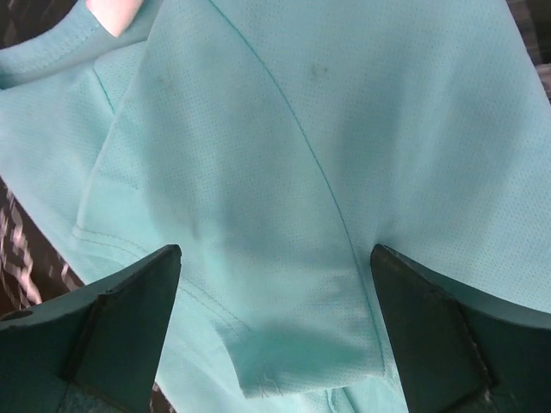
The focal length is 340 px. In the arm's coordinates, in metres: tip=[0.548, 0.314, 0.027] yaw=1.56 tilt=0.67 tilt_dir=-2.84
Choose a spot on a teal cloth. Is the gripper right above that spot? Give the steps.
Teal cloth: pixel (272, 137)
Where the gripper would land: (279, 247)
Error right in the picture ≈ -0.003 m
Error up in the picture ≈ 0.051 m
Picture right, in the arm's axes = (cos(yaw), sin(yaw)) = (cos(1.56), sin(1.56)) = (0.011, 1.000)
Picture up, in the arm's axes = (-sin(yaw), cos(yaw)) = (-1.000, 0.011)
Move = error right × picture right + error up × picture up = -0.003 × (0.011, 1.000) + 0.051 × (-1.000, 0.011) = (-0.051, -0.002) m
New position = tip + move = (0.548, 0.314) + (-0.051, -0.002) = (0.497, 0.312) m
Length of the move = √((-0.051)² + (-0.002)²) = 0.051 m
Lined up (within 0.02 m)? 0.051 ≥ 0.02, so no
